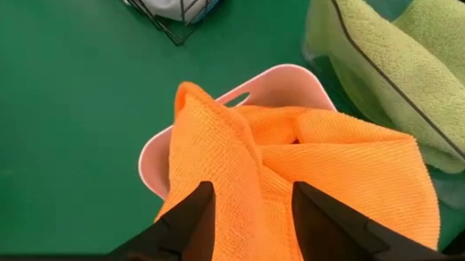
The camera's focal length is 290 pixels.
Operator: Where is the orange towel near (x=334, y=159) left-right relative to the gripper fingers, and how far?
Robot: right: 5.4 cm
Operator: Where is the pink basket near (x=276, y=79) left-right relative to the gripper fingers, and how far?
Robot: right: 2.5 cm
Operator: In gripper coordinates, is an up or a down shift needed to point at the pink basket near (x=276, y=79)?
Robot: up
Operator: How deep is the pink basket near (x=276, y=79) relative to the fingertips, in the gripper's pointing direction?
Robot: approx. 11.9 cm
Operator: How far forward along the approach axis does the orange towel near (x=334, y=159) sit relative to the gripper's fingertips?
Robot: approx. 6.5 cm
